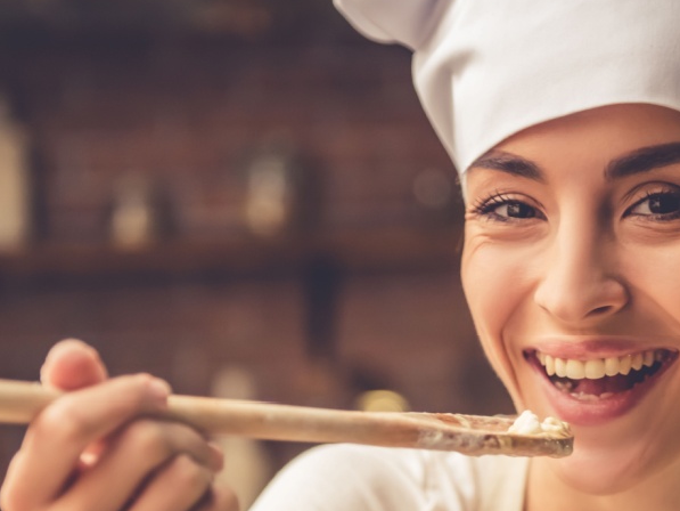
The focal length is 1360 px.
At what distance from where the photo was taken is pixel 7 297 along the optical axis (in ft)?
11.0

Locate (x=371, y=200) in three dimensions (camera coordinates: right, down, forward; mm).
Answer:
(85, -145, 3601)

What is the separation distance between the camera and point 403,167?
3622mm

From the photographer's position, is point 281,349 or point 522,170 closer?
point 522,170

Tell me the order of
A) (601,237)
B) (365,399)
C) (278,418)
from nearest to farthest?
(278,418)
(601,237)
(365,399)

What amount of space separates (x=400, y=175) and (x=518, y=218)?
2362 mm

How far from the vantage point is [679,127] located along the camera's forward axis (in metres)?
1.21

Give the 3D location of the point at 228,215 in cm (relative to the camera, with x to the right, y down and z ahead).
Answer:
(-28, -10, 347)

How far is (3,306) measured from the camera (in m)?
3.34

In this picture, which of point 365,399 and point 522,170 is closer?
point 522,170

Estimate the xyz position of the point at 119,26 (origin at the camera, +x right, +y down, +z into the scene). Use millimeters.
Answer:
(-508, -525, 3196)

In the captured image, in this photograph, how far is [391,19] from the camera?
138 centimetres

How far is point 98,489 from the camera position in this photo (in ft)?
2.77

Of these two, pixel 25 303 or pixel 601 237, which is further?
pixel 25 303

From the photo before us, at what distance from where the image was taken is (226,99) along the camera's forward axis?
3.47 metres

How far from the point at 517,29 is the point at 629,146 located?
0.15 metres

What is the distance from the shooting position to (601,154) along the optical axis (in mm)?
1205

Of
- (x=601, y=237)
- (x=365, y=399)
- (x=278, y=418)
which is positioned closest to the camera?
(x=278, y=418)

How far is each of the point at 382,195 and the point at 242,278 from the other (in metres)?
0.44

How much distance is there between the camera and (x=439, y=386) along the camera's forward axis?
3.61m

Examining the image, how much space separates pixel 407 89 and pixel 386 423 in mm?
2733

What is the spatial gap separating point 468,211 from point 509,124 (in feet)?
0.38

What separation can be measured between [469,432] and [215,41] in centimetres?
253
